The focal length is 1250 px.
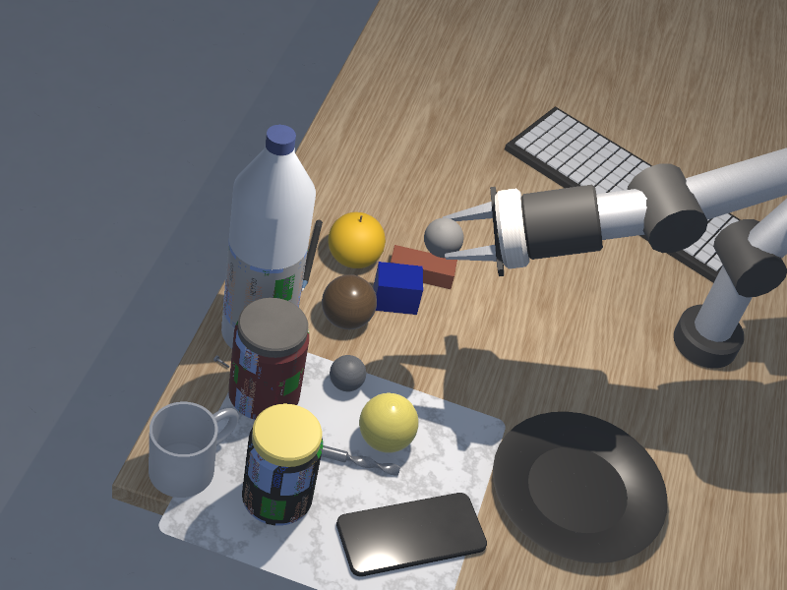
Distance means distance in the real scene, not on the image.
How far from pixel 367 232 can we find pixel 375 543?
0.41 meters

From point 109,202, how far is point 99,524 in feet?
2.70

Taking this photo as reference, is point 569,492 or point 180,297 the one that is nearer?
point 569,492

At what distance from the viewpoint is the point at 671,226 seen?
4.163ft

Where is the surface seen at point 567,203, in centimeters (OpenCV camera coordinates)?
(17.9, -9.5, 128.4)

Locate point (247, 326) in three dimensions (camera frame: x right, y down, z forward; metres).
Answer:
(-0.156, 0.034, 1.332)

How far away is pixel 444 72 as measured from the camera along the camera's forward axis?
1.90 meters

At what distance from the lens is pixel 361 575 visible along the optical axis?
1295 millimetres

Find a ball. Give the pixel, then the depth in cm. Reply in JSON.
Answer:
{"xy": [443, 237], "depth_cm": 131.3}

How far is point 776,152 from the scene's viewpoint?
1.33 m

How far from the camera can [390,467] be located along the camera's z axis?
4.544 feet

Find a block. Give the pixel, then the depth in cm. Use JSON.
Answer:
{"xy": [430, 264], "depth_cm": 158.3}

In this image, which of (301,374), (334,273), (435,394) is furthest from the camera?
(334,273)

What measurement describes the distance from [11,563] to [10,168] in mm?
998

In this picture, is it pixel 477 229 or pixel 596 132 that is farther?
pixel 596 132

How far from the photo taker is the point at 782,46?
2.09m

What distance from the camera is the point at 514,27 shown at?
6.584 feet

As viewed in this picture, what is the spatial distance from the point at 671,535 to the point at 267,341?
1.645ft

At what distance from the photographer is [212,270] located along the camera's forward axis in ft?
8.74
